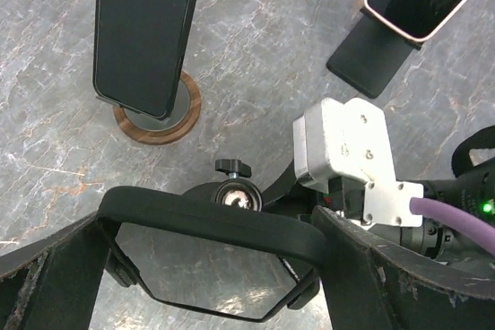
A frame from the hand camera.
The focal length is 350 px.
Query: Moving the wood-rimmed stand at pixel (144, 129) which way, right or left, would make it less off-centre in the picture?
Result: right
Query: Which direction, right or left, would you tug the phone stand at pixel (369, 56) to get it farther from the middle of the image?
Result: right
Query: Drag the phone stand at pixel (369, 56) horizontally toward the nearest side edge of the frame. Which of its sides is at the back, right or left?
Result: left
